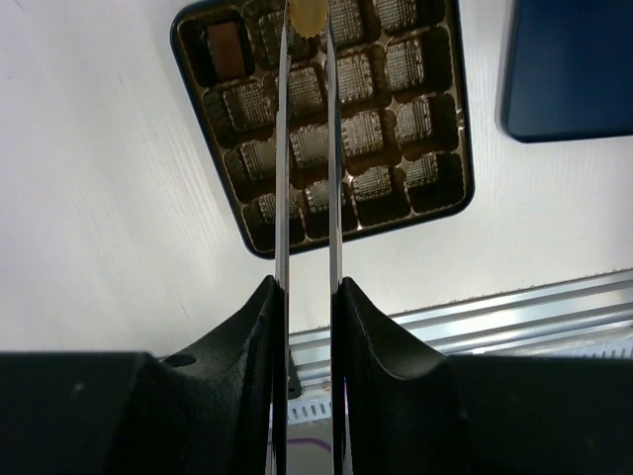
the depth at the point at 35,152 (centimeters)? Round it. It's 32 cm away.
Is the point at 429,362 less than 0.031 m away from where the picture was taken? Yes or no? No
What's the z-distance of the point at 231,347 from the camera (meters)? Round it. It's 0.08 m away.
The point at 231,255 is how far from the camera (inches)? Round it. The point at 231,255 sits about 15 in away.
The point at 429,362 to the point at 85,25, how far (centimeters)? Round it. Around 34 cm.
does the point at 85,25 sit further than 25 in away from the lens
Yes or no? No
